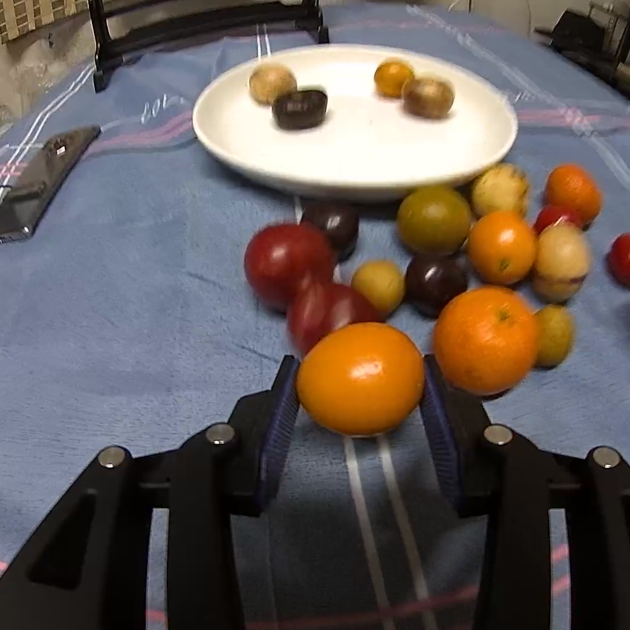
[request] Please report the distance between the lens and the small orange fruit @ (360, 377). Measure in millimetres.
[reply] 95mm
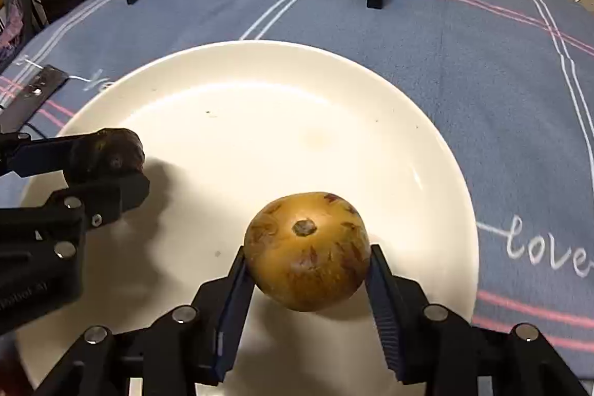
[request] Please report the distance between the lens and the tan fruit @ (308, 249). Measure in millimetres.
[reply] 97mm
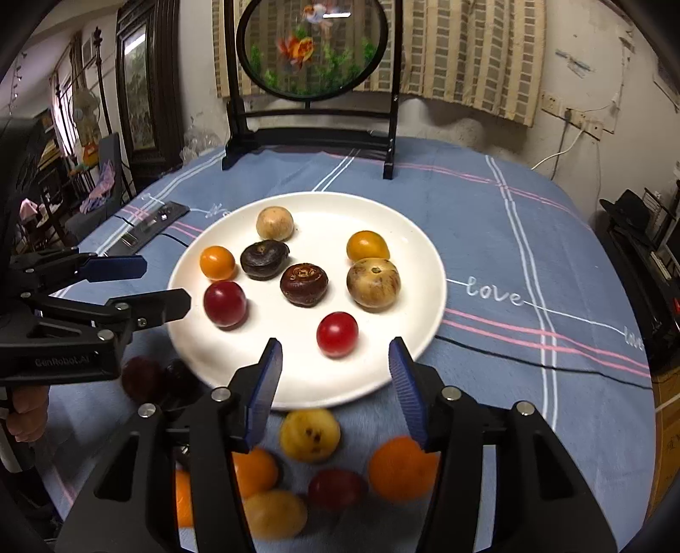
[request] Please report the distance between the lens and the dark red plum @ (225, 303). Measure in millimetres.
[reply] 193mm
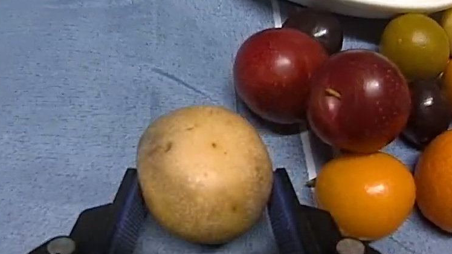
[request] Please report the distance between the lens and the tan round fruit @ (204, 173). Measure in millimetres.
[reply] 101mm
